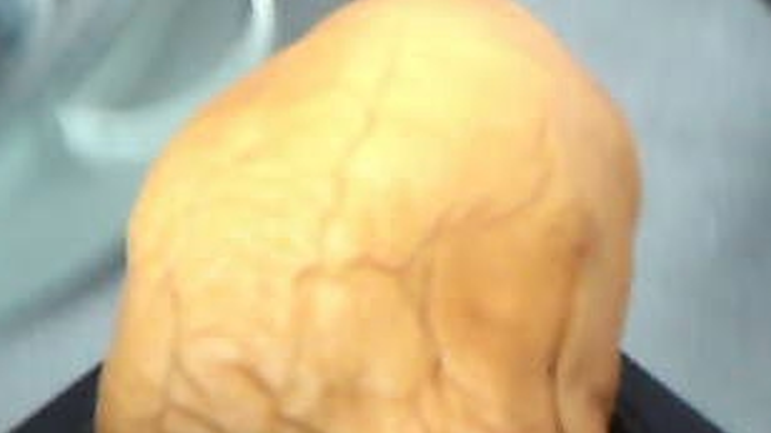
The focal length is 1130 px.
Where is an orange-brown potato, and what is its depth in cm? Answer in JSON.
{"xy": [361, 379], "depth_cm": 8.7}
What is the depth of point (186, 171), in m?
0.10
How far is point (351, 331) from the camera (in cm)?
8.7
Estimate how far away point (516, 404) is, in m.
0.09
